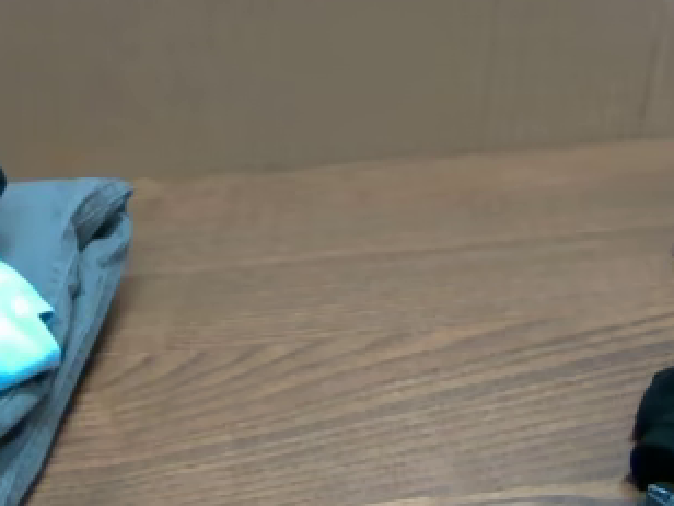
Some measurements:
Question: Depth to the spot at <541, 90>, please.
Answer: Roughly 0.620 m.

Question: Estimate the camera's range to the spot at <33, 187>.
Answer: Roughly 0.401 m.

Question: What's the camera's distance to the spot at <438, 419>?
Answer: Roughly 0.349 m.

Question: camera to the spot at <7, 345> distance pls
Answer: Roughly 0.294 m.

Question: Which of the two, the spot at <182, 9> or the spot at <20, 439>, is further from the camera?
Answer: The spot at <182, 9>.

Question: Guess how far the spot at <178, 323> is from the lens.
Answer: Roughly 0.423 m.

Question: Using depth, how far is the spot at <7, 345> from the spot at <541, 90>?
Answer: Roughly 0.487 m.

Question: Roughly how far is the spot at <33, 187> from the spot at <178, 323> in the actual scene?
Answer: Roughly 0.115 m.

